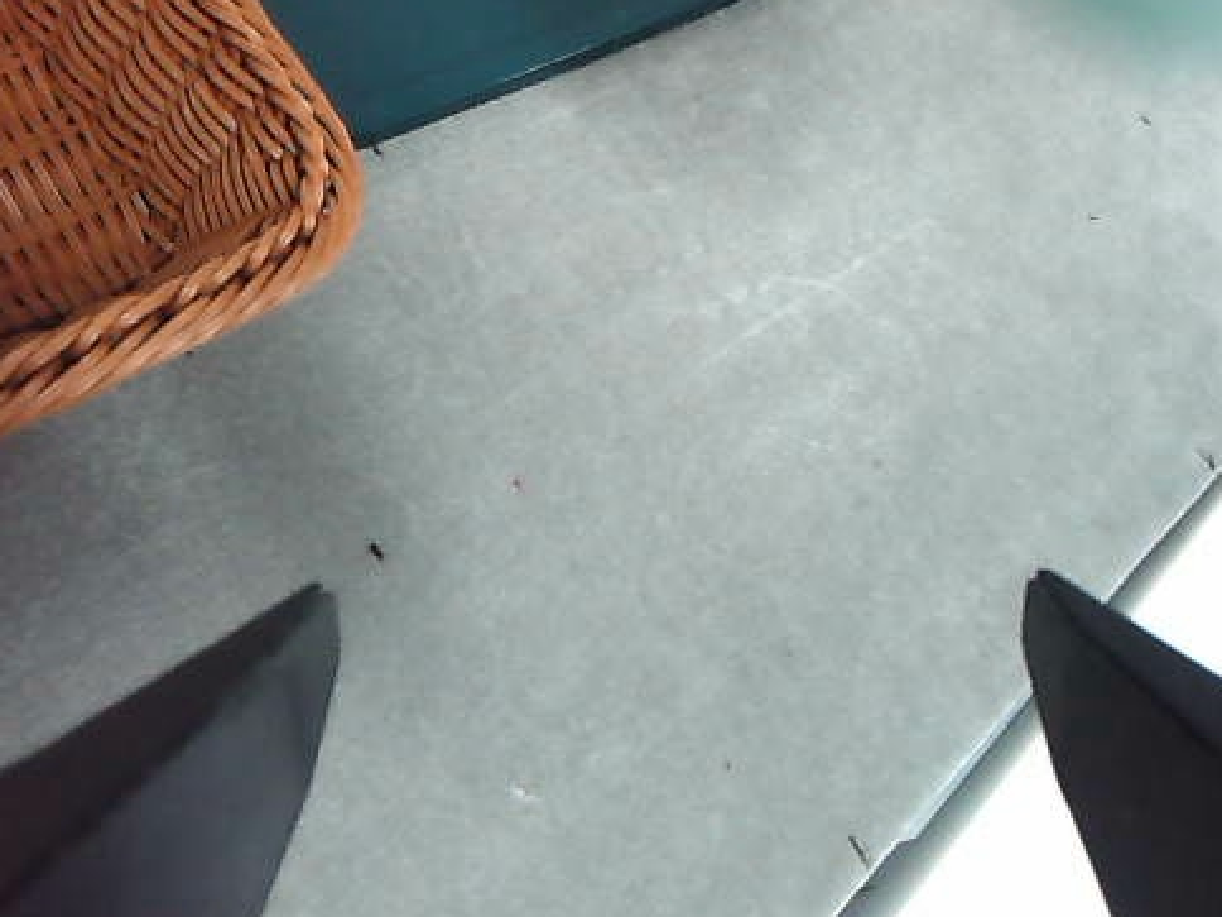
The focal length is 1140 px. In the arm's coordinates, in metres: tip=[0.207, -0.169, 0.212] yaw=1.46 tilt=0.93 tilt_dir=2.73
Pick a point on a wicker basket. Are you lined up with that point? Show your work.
Wicker basket: pixel (119, 170)
Going straight down, the gripper lands at: (400, 821)
Gap right in the image ~ -0.094 m
Gap up in the image ~ 0.151 m
Image right, in the arm's axes = (cos(yaw), sin(yaw)) = (cos(1.46), sin(1.46)) = (0.111, 0.994)
Image up, in the arm's axes = (-sin(yaw), cos(yaw)) = (-0.994, 0.111)
Move = gap right * image right + gap up * image up = -0.094 * (0.111, 0.994) + 0.151 * (-0.994, 0.111) = (-0.161, -0.077) m
New position = tip + move = (0.207, -0.169) + (-0.161, -0.077) = (0.046, -0.246) m
Distance to move = sqrt((-0.161)**2 + (-0.077)**2) = 0.178 m
Lined up (within 0.02 m)? 0.178 >= 0.02, so no
